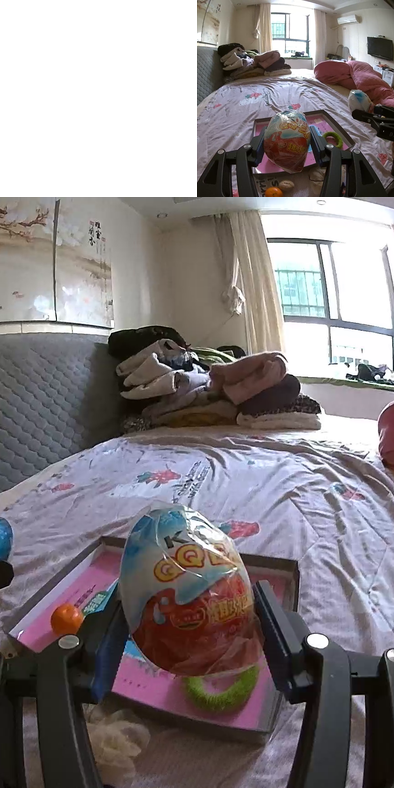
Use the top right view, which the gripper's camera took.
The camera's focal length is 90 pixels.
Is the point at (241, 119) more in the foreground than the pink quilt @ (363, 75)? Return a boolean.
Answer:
True
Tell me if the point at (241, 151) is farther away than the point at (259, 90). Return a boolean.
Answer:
False
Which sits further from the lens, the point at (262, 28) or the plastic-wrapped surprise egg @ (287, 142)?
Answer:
point at (262, 28)
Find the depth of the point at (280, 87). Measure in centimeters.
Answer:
72.4
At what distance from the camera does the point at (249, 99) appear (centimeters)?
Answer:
53.4
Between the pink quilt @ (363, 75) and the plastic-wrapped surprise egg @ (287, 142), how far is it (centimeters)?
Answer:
87.3
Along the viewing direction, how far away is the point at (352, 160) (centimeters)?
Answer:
5.4
